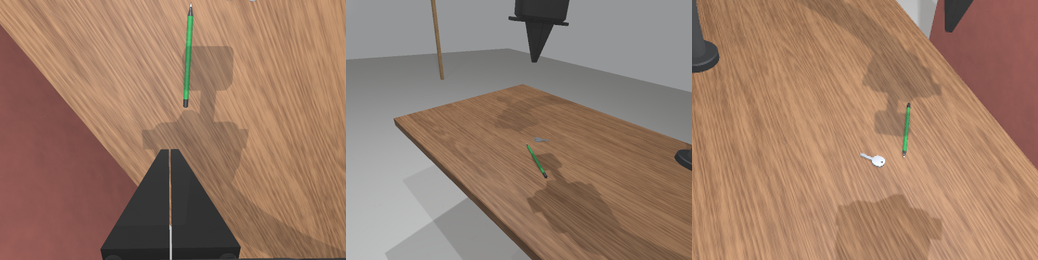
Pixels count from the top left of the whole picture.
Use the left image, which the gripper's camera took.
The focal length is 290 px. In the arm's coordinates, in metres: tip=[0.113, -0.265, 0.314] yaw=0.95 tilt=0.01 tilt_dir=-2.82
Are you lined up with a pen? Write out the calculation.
Pen: at (188, 56)
Spot straight below the gripper: (169, 36)
Gap right in the picture ≈ 0.024 m
Gap up in the picture ≈ -0.025 m
Picture right, in the arm's axes = (cos(yaw), sin(yaw)) = (cos(0.95), sin(0.95)) = (0.582, 0.813)
Picture up, in the arm's axes = (-sin(yaw), cos(yaw)) = (-0.813, 0.582)
Move = gap right × picture right + gap up × picture up = 0.024 × (0.582, 0.813) + (-0.025) × (-0.813, 0.582) = (0.034, 0.005) m
New position = tip + move = (0.113, -0.265) + (0.034, 0.005) = (0.147, -0.260) m
Length of the move = √(0.034² + 0.005²) = 0.034 m
Lined up (within 0.02 m)? 0.034 ≥ 0.02, so no
